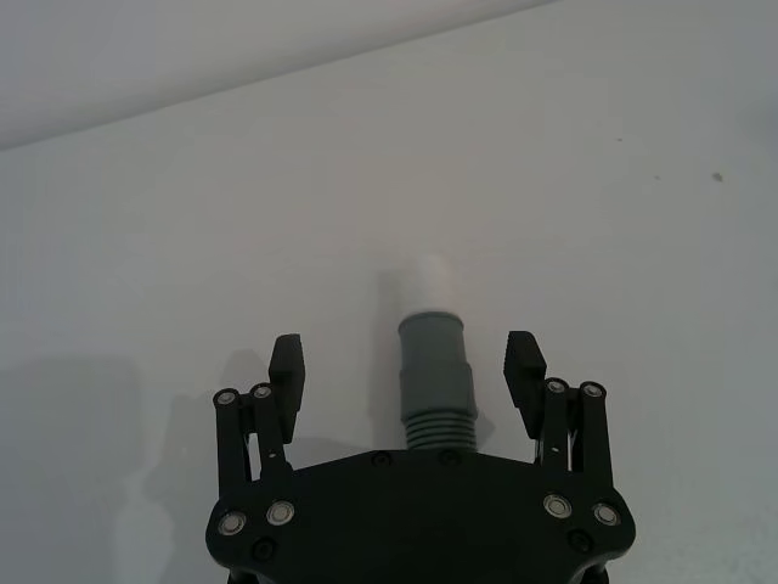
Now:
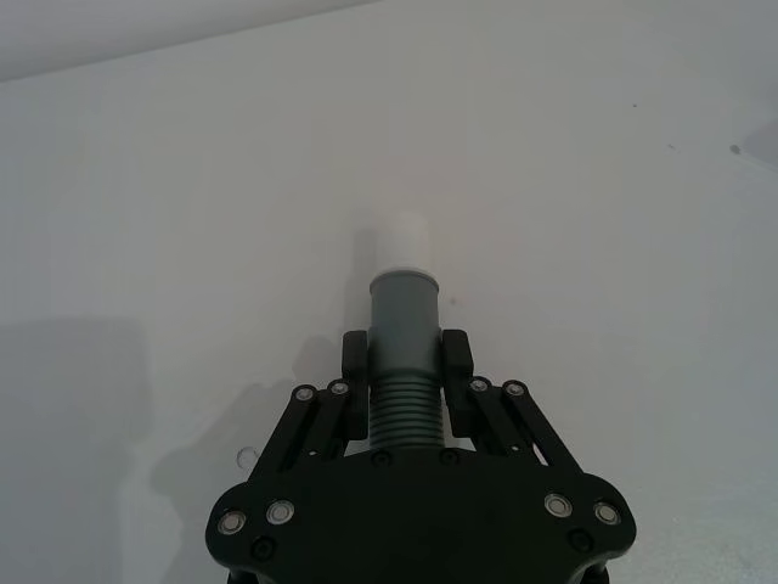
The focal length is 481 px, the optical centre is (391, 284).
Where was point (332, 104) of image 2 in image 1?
[337, 151]
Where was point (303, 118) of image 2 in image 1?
[311, 166]
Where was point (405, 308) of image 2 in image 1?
[421, 347]
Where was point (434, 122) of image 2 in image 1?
[434, 164]
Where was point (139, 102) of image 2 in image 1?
[156, 158]
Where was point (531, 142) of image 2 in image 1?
[526, 180]
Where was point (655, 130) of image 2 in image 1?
[642, 163]
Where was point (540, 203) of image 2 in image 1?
[538, 237]
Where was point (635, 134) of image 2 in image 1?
[623, 167]
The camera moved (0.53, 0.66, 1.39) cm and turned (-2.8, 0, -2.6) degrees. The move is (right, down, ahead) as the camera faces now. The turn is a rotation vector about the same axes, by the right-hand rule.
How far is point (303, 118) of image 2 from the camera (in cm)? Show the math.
Same point in image 1: (311, 166)
Lens distortion: small
Without the rotation = (311, 166) rotated by (2.8, 0, 2.6) degrees = (316, 137)
Disparity in y = 137 − 118 = 19 px
Pixels from centre = 137 − 284 = -147 px
Depth = (focal length × move down − pixels from centre × move ahead) / disparity = (481 × 0.66 − (-147) × 1.39) / 19 = (317.46 − (-204.33)) / 19 = 521.79 / 19 = 27.5 cm
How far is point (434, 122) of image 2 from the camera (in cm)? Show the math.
Same point in image 1: (434, 164)
Lens distortion: small
Without the rotation = (434, 164) rotated by (2.8, 0, 2.6) degrees = (441, 141)
Disparity in y = 141 − 122 = 19 px
Pixels from centre = 141 − 284 = -143 px
Depth = (focal length × move down − pixels from centre × move ahead) / disparity = (481 × 0.66 − (-143) × 1.39) / 19 = (317.46 − (-198.77)) / 19 = 516.23 / 19 = 27.2 cm
